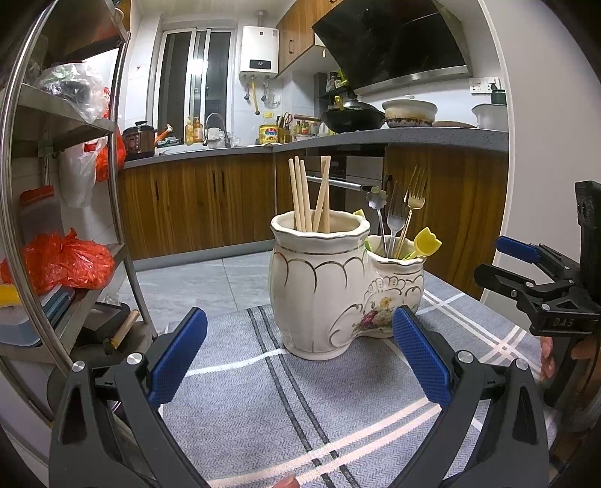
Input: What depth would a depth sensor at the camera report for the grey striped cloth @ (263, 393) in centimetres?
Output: About 17.0 centimetres
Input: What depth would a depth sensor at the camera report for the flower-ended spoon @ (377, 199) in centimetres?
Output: About 27.3 centimetres
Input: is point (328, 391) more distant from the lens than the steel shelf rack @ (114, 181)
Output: No
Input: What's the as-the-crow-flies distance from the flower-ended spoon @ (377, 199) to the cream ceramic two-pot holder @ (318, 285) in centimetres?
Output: About 15.9 centimetres
